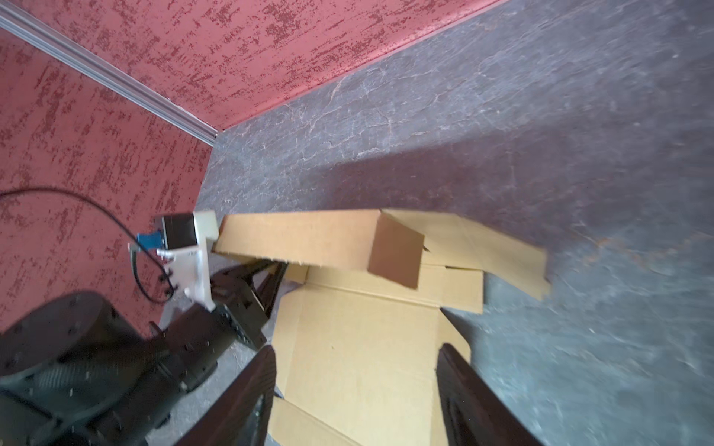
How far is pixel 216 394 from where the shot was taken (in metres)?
0.397

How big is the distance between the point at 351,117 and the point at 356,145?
5.6 cm

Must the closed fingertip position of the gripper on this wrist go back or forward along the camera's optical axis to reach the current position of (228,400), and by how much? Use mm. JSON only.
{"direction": "back", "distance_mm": 27}

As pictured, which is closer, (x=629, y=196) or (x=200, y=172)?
(x=629, y=196)

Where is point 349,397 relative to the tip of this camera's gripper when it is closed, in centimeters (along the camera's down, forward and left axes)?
(13.8, 18.4, 0.3)

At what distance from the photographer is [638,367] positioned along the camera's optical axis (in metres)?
0.176

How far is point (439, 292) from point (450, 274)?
2.1cm

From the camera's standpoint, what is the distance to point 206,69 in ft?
1.731

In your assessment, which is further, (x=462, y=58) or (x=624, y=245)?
(x=462, y=58)

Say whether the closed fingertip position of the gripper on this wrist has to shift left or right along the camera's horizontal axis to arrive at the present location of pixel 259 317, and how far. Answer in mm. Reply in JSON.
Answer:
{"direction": "left", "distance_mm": 95}

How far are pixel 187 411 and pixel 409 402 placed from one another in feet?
1.337

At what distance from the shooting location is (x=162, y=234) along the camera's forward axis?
225 mm

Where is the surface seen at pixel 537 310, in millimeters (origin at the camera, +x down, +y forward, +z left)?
(75, 214, -158)

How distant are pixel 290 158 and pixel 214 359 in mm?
332

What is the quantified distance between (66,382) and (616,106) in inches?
18.10

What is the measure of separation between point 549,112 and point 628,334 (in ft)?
0.635

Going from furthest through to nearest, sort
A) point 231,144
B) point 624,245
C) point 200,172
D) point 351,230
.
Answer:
point 200,172, point 231,144, point 624,245, point 351,230

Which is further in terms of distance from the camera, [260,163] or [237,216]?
[260,163]

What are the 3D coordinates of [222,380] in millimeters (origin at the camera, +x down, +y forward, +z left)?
(245, 399, 207)

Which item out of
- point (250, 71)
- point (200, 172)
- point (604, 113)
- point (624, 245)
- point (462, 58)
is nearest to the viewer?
point (624, 245)

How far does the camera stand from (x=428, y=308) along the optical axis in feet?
0.854

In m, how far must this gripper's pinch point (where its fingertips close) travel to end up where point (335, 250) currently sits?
0.078

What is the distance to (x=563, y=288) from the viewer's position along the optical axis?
0.209m

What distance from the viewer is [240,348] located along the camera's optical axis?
39.8 centimetres

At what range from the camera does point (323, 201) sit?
395 millimetres

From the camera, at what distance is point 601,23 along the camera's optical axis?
0.825 ft

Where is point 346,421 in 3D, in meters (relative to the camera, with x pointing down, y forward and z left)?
(0.209, 0.273, 0.007)
